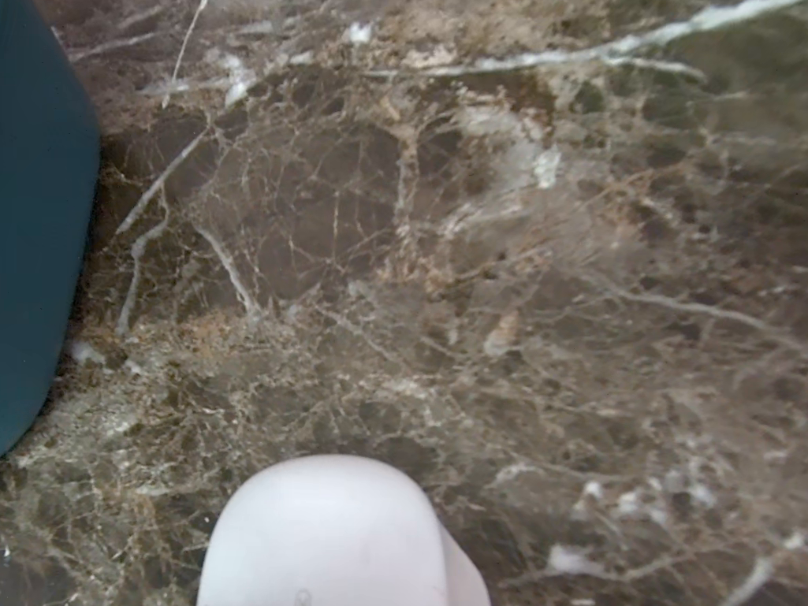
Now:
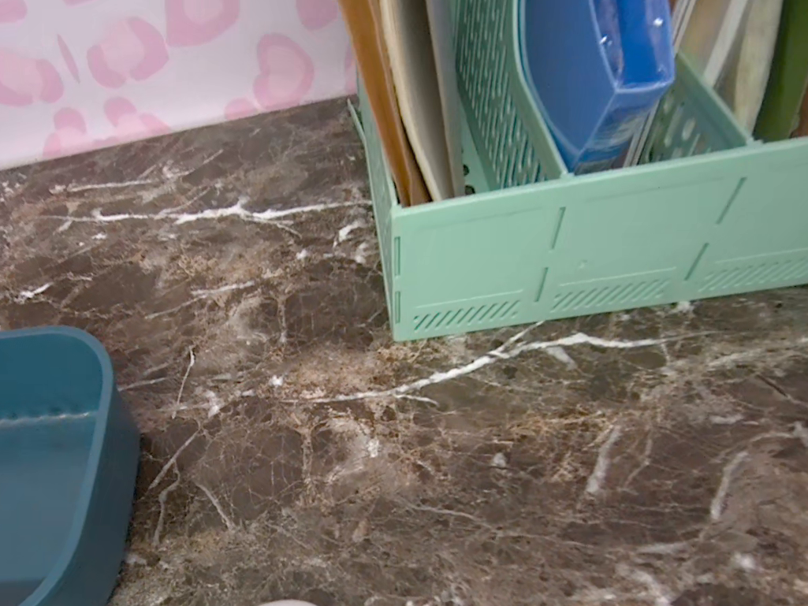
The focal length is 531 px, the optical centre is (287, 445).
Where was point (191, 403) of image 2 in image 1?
[196, 80]
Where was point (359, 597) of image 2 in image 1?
[488, 463]
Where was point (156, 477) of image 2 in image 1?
[129, 213]
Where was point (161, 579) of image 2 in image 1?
[127, 392]
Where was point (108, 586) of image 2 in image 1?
[34, 396]
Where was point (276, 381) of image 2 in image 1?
[357, 33]
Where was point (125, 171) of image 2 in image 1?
out of view
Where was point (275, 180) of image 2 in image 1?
out of view
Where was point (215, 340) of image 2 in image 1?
out of view
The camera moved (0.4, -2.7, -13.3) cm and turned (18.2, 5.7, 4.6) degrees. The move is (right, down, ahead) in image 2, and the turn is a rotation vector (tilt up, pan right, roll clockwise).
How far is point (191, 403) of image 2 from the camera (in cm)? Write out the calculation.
Match in image 1: (196, 80)
Lens distortion: small, but non-square pixels can throw off triangulation
Depth by eye ≈ 34.3 cm
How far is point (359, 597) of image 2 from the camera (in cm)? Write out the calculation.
Match in image 1: (488, 463)
Lens distortion: small, but non-square pixels can throw off triangulation
Depth by eye ≈ 26.7 cm
